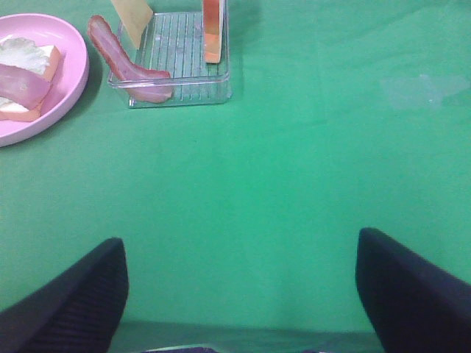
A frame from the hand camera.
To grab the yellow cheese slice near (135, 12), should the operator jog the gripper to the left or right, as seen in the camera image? left
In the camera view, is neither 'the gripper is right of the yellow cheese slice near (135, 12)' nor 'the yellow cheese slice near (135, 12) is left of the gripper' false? yes
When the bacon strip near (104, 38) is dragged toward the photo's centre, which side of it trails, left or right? left
